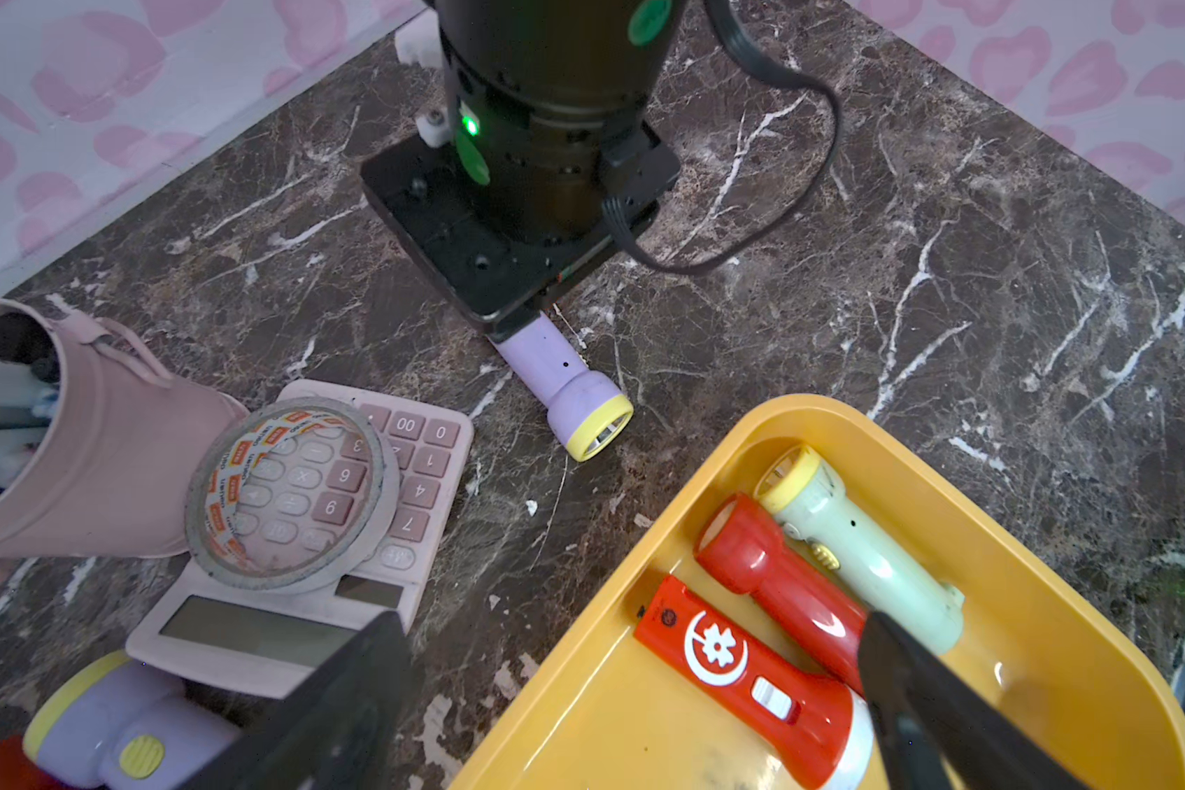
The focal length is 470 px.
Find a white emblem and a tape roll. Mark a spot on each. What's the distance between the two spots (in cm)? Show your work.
White emblem: pixel (713, 639), depth: about 23.7 cm
Tape roll: pixel (289, 418), depth: about 25.6 cm
Difference in the image plane: about 24.9 cm
Depth difference = 25.6 - 23.7 = 1.9 cm
Distance = sqrt(difference in the image plane^2 + depth difference^2) = sqrt(24.9^2 + 1.9^2) = 25.0 cm
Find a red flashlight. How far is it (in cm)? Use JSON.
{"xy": [802, 709], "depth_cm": 22.3}
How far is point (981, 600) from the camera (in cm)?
26.1
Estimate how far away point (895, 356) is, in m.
0.334
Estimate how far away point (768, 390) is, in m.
0.320
